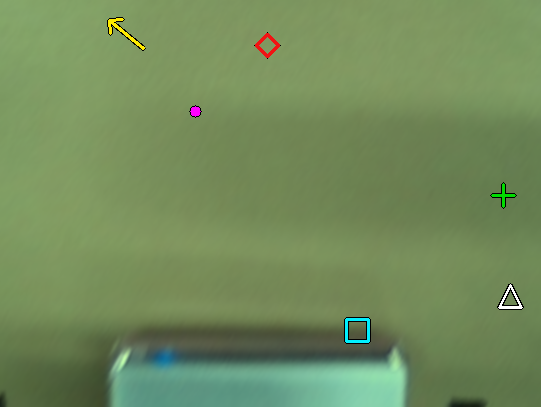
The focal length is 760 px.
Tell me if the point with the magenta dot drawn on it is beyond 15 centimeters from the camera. Yes.
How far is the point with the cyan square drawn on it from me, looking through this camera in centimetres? About 20.8 centimeters.
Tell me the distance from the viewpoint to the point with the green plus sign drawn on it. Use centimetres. About 20.0 centimeters.
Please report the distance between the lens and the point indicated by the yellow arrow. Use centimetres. About 18.4 centimeters.
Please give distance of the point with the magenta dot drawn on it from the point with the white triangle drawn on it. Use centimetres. About 9.9 centimeters.
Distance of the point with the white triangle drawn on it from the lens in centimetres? About 20.7 centimeters.
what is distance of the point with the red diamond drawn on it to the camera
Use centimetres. About 18.8 centimeters.
